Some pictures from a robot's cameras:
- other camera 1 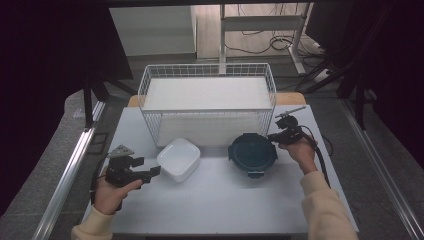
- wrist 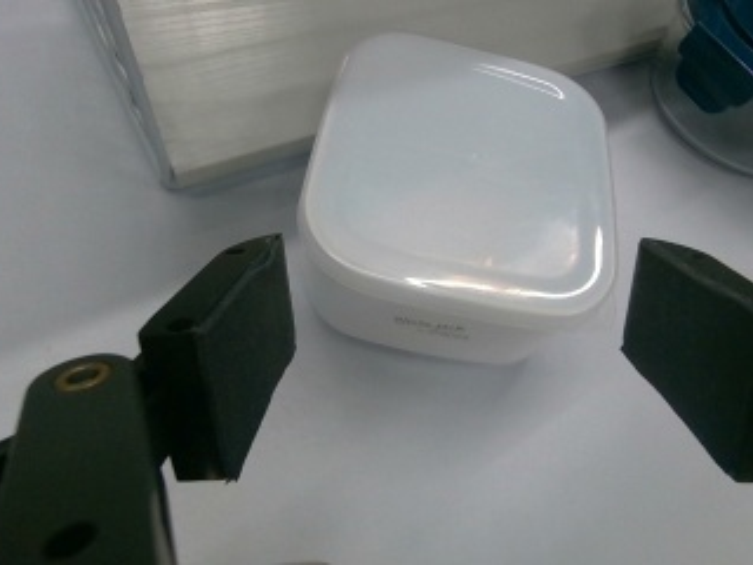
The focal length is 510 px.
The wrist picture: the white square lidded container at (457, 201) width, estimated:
4 inches
